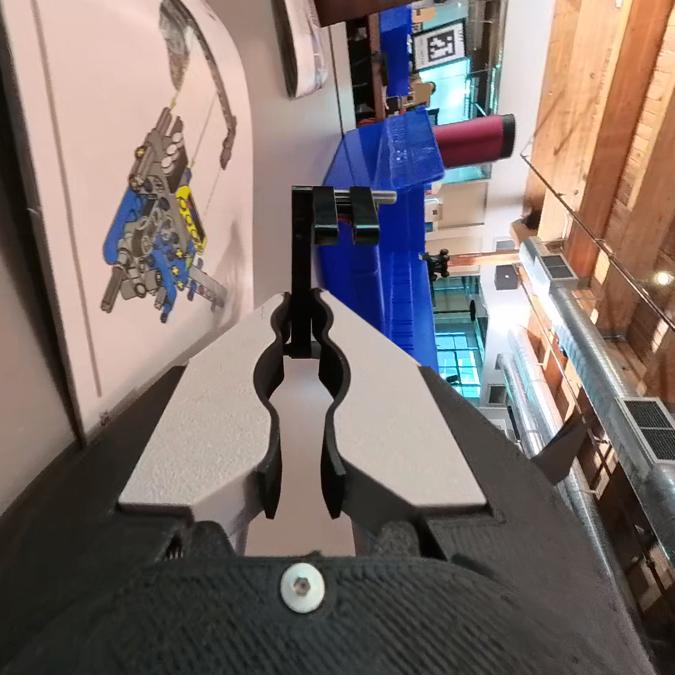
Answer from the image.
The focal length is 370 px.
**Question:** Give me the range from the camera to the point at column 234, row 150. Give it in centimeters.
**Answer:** 13.3

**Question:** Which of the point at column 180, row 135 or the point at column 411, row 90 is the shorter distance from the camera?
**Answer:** point at column 180, row 135

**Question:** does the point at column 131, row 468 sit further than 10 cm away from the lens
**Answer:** No.

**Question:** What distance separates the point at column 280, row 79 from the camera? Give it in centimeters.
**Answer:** 23.1

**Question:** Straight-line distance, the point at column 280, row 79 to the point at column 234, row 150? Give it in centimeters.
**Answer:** 13.6

